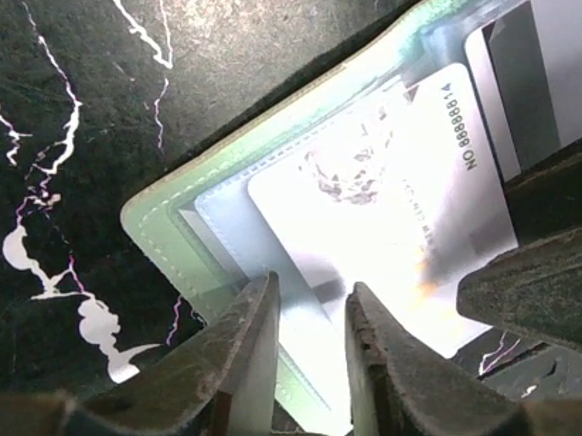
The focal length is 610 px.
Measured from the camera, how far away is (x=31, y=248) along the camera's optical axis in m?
0.125

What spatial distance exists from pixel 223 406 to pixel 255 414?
3.1 centimetres

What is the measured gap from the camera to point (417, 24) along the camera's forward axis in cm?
13.3

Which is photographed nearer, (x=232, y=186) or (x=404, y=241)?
(x=232, y=186)

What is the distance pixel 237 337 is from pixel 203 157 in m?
0.044

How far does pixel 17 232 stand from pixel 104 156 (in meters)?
0.022

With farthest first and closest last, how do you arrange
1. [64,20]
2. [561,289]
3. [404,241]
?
1. [404,241]
2. [561,289]
3. [64,20]

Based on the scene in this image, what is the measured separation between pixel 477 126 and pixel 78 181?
3.58 inches

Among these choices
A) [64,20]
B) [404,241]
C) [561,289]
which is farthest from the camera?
[404,241]

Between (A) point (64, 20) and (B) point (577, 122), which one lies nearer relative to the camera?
(A) point (64, 20)

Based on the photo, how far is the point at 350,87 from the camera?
0.441 ft

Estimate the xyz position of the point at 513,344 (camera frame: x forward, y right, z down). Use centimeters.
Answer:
(22.1, 8.2, 4.7)

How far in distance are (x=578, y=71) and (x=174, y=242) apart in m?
0.106

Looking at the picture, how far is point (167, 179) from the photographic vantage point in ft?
0.418

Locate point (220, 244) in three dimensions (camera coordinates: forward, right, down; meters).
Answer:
(0.139, -0.016, 0.006)

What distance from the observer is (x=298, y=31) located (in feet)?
0.413

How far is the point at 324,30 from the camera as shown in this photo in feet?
0.421

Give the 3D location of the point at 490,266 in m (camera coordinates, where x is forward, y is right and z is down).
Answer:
(0.142, 0.047, 0.012)

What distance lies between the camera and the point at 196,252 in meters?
0.138

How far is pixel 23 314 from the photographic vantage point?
13.1 cm

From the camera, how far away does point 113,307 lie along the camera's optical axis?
0.140 m

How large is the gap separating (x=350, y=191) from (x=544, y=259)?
0.045 meters
